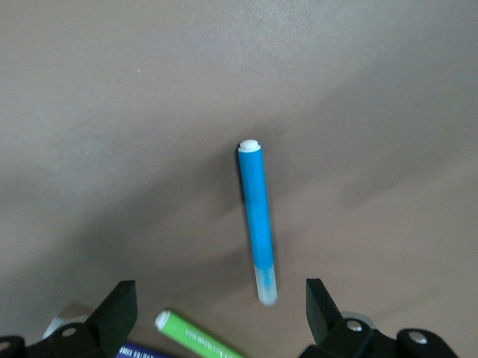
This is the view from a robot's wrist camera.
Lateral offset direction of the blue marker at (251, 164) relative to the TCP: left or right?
right

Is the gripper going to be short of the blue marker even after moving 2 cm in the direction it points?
yes

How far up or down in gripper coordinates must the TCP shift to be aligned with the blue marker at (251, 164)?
up: 6.7 cm

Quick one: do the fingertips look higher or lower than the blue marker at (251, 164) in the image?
lower

